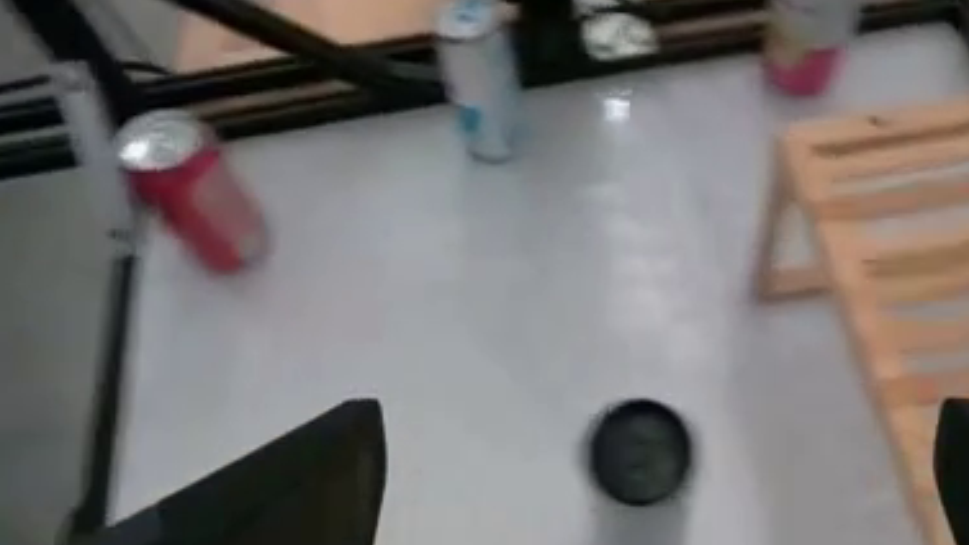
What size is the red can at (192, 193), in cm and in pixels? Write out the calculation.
True span ≈ 12.9 cm
Opposite edges: (145, 115), (238, 269)
Span in the image = sqrt((238 - 145)^2 + (269 - 115)^2) = 180 px
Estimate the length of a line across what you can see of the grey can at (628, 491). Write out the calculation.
True span ≈ 4.3 cm
Opposite edges: (595, 491), (687, 491)
Span in the image = 687 - 595 = 92 px
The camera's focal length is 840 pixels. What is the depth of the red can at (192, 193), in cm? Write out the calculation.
Depth = focal length * true span / span in the image = 840 * 12.9 / 180 = 60.2 cm
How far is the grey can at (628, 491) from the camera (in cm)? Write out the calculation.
Depth = focal length * true span / span in the image = 840 * 4.3 / 92 = 39.3 cm
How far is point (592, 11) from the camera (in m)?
0.739
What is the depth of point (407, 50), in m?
0.734
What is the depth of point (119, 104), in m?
0.671
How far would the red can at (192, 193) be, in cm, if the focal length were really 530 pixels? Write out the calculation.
Depth = focal length * true span / span in the image = 530 * 12.9 / 180 = 38.0 cm
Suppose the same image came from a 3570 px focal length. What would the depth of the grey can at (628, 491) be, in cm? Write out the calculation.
Depth = focal length * true span / span in the image = 3570 * 4.3 / 92 = 166.9 cm
